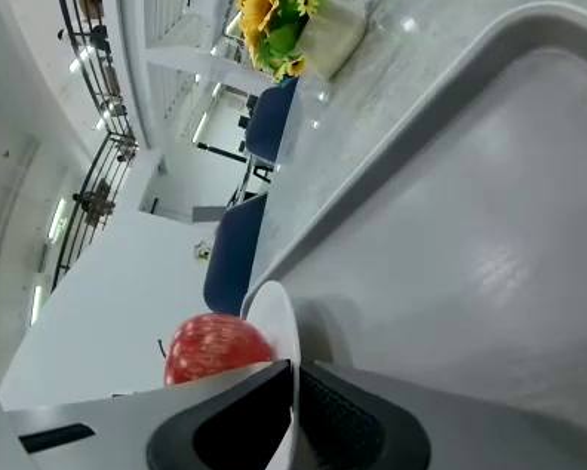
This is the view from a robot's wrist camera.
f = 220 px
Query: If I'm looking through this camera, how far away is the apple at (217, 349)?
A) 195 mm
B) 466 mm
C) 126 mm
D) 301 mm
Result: C)
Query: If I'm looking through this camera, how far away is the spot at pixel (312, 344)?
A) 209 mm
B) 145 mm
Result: B)
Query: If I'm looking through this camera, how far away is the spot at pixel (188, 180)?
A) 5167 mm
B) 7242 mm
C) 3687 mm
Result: A)
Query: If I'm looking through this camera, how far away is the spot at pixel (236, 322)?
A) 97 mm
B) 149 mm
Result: B)
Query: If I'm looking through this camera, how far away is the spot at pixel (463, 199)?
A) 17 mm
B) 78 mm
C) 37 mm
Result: B)
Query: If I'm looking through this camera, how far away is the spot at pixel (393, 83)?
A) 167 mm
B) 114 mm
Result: A)
